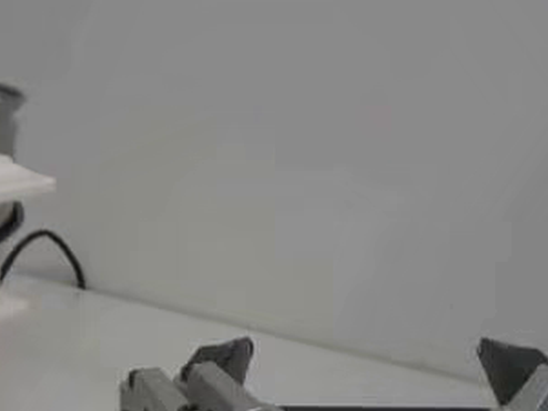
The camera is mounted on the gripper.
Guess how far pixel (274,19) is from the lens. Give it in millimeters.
552 mm
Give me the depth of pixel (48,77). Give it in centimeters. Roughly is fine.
64 cm
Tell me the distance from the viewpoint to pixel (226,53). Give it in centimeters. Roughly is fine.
57 cm
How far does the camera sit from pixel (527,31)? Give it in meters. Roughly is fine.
0.48 m
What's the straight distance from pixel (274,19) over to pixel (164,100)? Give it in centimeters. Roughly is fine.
14 cm
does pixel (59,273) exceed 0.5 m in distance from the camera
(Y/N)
Y
